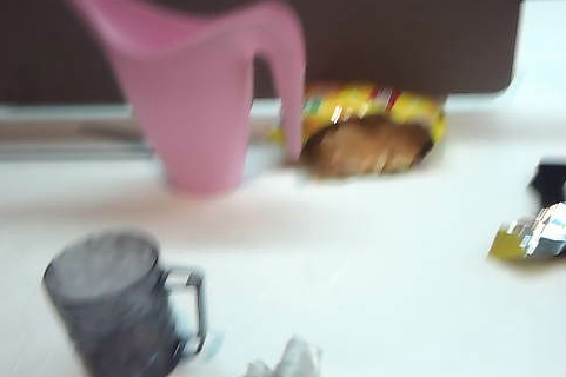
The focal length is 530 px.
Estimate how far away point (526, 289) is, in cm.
46.3
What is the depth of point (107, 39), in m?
0.527
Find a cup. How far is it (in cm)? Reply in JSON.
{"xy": [106, 285], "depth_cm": 38.1}
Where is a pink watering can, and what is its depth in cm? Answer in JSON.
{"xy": [182, 65], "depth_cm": 51.3}
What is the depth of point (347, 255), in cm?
51.8
